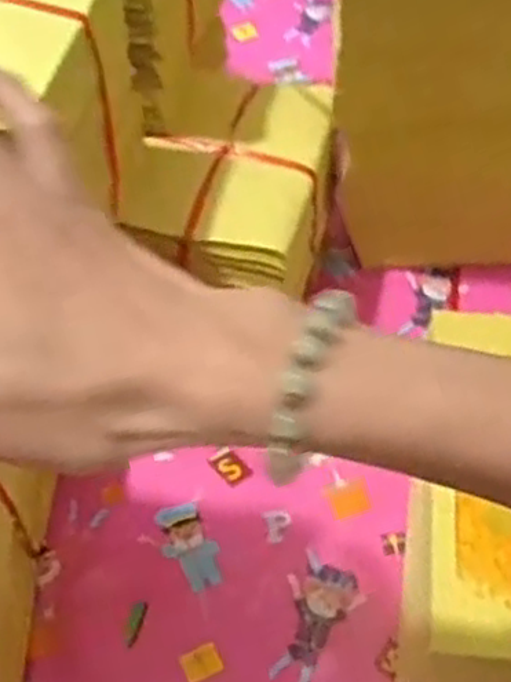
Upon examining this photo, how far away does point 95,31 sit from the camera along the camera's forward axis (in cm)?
46.5

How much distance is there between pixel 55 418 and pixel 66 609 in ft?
1.095

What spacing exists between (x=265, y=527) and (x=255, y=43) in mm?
496

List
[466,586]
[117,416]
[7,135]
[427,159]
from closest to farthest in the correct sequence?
[117,416] → [7,135] → [466,586] → [427,159]

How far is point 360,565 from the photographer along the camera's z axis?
0.557 m

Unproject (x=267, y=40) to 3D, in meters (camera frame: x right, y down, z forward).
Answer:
(0.012, -0.281, 0.884)

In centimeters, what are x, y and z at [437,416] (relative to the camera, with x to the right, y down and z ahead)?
(5.1, 2.1, 26.3)

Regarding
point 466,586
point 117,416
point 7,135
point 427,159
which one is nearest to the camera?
point 117,416

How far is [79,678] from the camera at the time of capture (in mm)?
528

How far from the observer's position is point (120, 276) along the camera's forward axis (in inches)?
10.46

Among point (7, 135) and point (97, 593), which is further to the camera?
point (97, 593)

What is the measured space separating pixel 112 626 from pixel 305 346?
344 millimetres

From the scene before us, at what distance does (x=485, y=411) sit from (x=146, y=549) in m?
0.351

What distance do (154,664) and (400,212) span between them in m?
0.323

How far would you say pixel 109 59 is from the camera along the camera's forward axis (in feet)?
1.618

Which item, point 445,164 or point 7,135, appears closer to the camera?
point 7,135

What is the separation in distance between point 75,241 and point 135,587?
1.103 ft

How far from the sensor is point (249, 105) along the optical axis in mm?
623

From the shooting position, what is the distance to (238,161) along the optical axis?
1.909 feet

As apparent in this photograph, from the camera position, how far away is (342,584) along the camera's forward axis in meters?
0.551

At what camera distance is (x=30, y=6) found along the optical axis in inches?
18.02

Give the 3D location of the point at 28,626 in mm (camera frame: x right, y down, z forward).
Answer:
(-124, 156, 527)

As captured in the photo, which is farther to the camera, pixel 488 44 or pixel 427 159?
pixel 427 159
